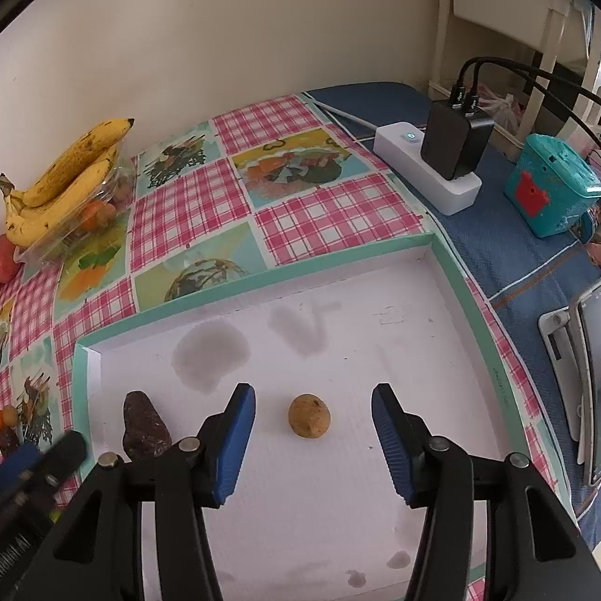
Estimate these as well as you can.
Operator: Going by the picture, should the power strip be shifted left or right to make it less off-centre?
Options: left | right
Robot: left
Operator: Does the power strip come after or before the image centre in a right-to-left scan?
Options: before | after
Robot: before
